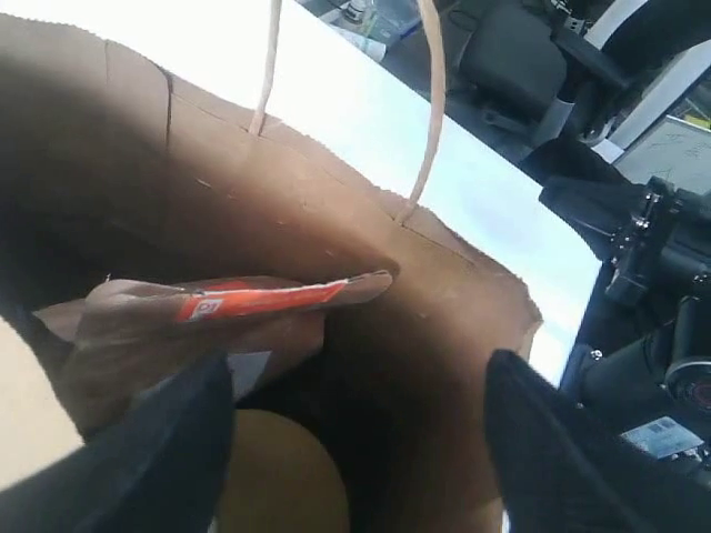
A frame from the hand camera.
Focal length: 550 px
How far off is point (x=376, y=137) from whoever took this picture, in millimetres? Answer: about 668 mm
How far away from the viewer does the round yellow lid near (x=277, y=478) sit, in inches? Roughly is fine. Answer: about 9 in
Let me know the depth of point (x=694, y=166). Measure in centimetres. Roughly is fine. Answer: about 158 cm
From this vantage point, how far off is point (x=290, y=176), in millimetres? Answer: about 240 mm
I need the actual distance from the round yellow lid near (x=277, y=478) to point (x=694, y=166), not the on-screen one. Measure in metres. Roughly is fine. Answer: about 1.72 m
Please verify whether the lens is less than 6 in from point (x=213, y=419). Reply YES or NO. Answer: YES
